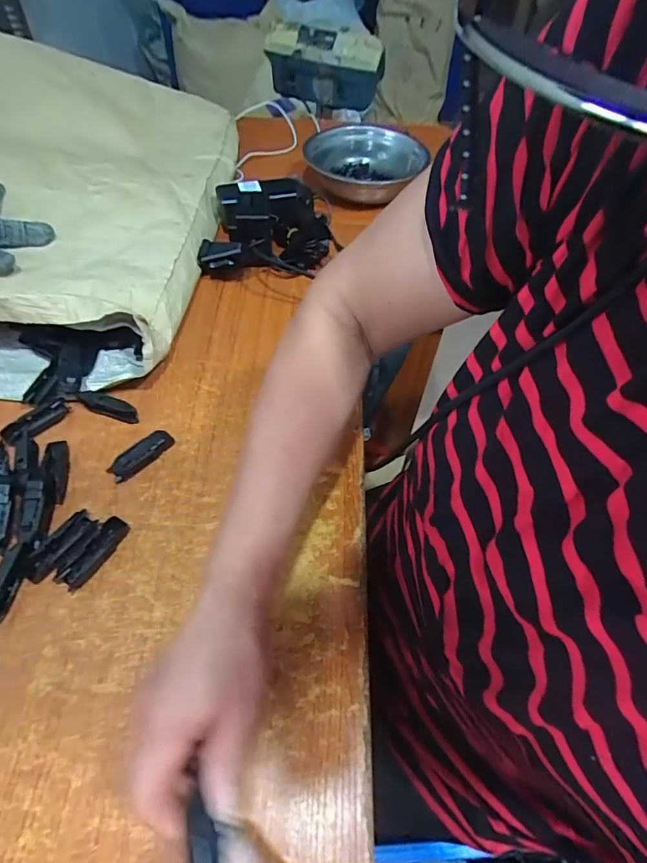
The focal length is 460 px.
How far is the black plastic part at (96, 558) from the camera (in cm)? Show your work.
Edge pixels: (125, 522), (64, 583)
Actual size ≈ 7.5 cm
Size in pixels = sqrt((125 - 64)^2 + (583 - 522)^2) = 86 px
Depth = focal length * actual size / size in pixels = 460 * 7.5 / 86 = 40.1 cm
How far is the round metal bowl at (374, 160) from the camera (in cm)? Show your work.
Edge pixels: (302, 149), (429, 164)
Actual size ≈ 21.8 cm
Size in pixels = sqrt((429 - 302)^2 + (164 - 149)^2) = 128 px
Depth = focal length * actual size / size in pixels = 460 * 21.8 / 128 = 78.3 cm
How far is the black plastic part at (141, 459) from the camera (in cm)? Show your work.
Edge pixels: (113, 476), (170, 435)
Actual size ≈ 7.1 cm
Size in pixels = sqrt((170 - 113)^2 + (476 - 435)^2) = 70 px
Depth = focal length * actual size / size in pixels = 460 * 7.1 / 70 = 46.7 cm
